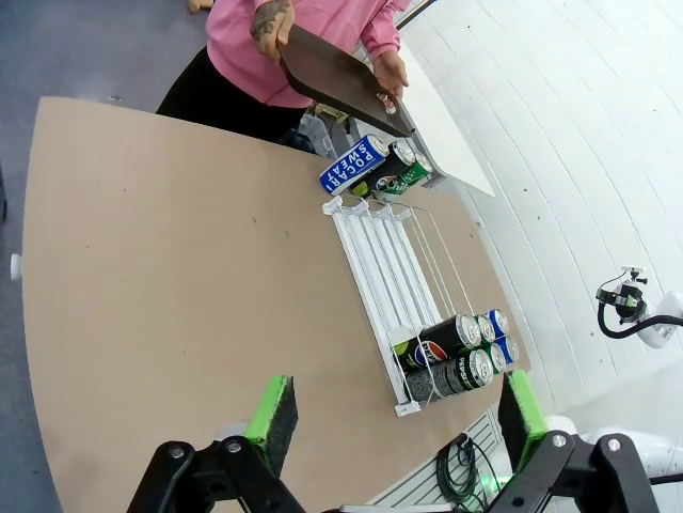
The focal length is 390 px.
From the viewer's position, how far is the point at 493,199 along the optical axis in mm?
2034

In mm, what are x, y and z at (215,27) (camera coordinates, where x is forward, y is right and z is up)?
(750, -292, 540)

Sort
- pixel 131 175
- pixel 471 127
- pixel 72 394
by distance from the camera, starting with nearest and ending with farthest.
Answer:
pixel 72 394, pixel 131 175, pixel 471 127

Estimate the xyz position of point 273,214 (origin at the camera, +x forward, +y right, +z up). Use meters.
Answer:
(0.580, -0.103, 0.070)

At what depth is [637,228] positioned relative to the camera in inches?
57.74

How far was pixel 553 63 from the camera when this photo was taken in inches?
68.46

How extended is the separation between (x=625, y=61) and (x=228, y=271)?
2178 millimetres

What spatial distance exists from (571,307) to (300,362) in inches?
67.82

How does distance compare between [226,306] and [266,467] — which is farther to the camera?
[226,306]

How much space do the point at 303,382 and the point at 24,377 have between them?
0.99 m

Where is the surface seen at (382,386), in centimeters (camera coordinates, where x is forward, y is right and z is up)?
(57.9, 6.5, -19.6)

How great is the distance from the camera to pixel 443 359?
556mm

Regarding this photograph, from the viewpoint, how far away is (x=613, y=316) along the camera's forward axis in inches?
60.96

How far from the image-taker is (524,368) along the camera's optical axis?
3.309 feet

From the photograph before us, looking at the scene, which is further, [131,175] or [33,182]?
[131,175]

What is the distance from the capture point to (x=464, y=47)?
213.2cm

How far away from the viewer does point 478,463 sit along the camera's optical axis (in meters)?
0.89

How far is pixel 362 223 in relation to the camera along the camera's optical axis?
72.5cm

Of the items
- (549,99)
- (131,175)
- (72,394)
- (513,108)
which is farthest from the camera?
(513,108)

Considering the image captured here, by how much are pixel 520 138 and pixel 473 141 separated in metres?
0.30

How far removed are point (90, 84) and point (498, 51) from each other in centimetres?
224.8

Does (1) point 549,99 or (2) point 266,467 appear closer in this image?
(2) point 266,467

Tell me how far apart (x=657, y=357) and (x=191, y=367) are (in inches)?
77.15
